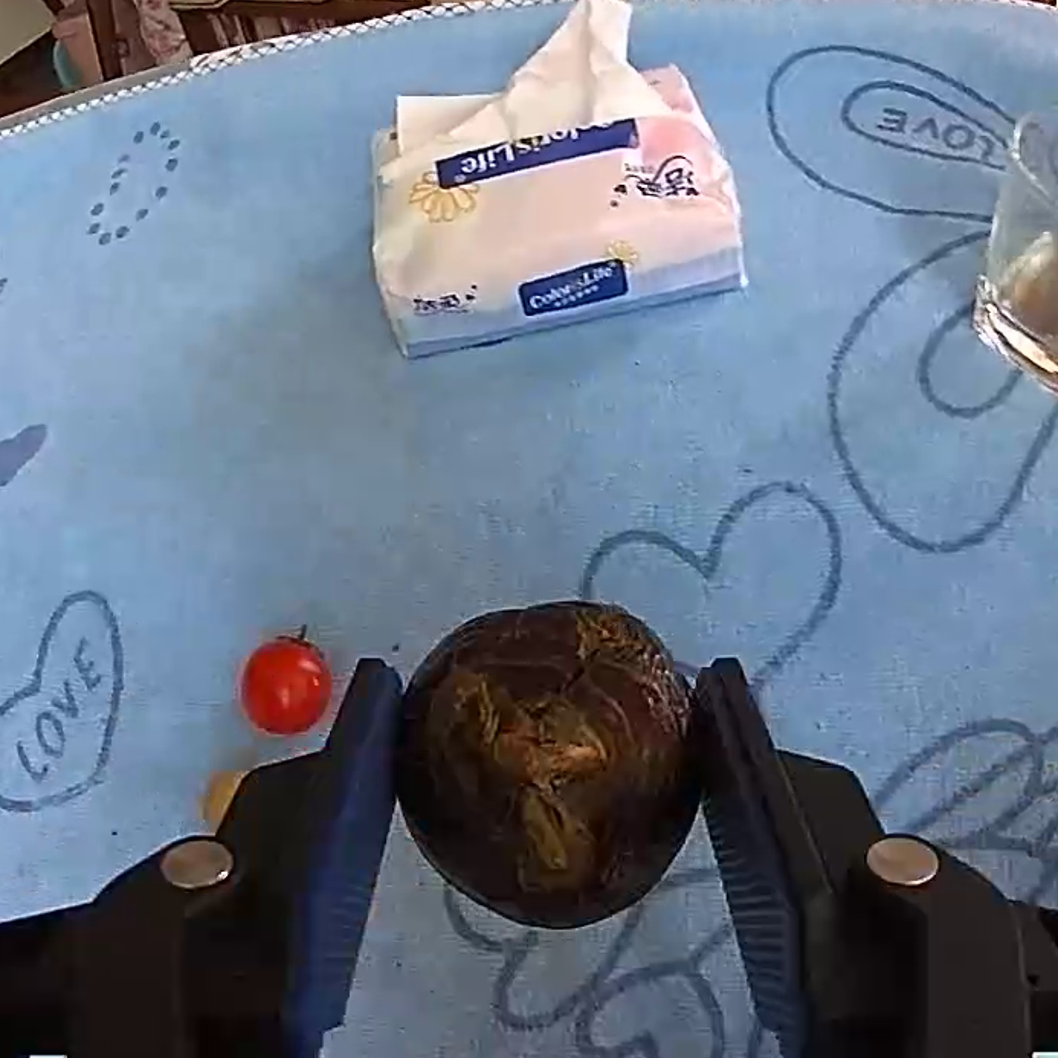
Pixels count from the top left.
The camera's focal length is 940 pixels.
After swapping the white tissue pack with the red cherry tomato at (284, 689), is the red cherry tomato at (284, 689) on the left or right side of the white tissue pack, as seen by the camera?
right

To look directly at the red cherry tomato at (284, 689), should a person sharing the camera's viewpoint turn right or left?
left

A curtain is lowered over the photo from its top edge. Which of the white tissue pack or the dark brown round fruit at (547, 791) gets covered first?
the white tissue pack

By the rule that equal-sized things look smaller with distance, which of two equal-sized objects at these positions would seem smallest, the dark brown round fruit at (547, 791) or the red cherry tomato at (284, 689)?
the red cherry tomato

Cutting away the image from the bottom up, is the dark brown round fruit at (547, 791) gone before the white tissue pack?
yes

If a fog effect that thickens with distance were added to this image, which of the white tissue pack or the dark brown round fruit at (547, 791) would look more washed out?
the white tissue pack

